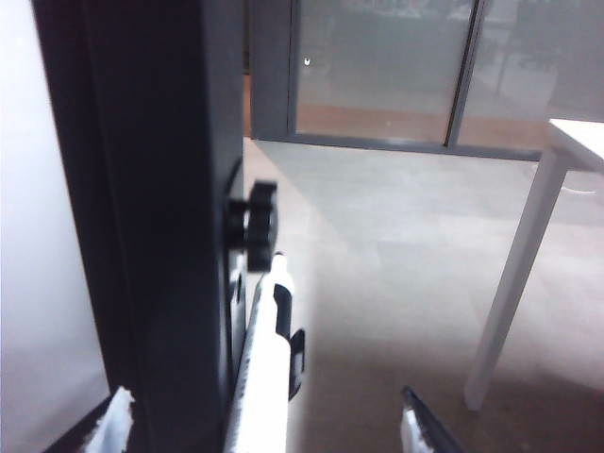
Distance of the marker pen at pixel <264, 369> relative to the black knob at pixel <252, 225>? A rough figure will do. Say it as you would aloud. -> two inches
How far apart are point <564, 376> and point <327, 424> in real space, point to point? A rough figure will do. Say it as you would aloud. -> twenty-nine inches
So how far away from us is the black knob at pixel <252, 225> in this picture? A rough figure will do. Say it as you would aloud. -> four inches
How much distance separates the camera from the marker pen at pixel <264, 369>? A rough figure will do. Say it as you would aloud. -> six inches
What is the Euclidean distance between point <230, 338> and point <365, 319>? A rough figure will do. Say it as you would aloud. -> fifty-three inches
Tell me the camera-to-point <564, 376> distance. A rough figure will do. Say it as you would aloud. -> fifty-one inches
